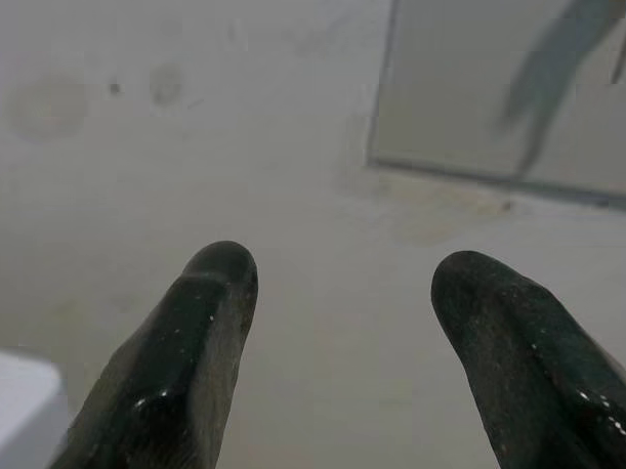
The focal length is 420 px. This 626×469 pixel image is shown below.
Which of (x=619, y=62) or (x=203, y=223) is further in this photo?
(x=203, y=223)

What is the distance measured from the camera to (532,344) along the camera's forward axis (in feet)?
0.214

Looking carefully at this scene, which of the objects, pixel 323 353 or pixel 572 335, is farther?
pixel 323 353

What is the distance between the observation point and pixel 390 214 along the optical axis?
28.8 cm

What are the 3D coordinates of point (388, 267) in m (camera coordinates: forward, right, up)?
(0.306, 0.055, -0.024)

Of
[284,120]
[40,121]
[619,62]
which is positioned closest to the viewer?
[619,62]

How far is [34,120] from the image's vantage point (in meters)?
0.325

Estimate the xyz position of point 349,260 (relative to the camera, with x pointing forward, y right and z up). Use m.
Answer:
(0.311, 0.027, -0.019)

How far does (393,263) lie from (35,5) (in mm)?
305

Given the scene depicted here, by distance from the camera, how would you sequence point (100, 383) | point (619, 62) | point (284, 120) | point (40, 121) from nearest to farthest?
point (100, 383)
point (619, 62)
point (284, 120)
point (40, 121)

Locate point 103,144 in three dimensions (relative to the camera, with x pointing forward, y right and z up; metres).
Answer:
(0.320, -0.160, 0.069)

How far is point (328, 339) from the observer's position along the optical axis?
34.7 centimetres

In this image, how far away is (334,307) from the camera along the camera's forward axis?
333mm

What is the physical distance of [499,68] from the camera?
23.2cm

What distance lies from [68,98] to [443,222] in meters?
0.287

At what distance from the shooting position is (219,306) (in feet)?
0.231

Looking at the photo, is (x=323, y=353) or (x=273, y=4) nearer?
(x=273, y=4)

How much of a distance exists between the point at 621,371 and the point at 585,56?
221mm

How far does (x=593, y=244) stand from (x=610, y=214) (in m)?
0.021

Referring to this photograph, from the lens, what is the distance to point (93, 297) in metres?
0.393

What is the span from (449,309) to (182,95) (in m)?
0.252

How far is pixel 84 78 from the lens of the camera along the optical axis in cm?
30.0

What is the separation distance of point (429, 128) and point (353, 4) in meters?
0.084
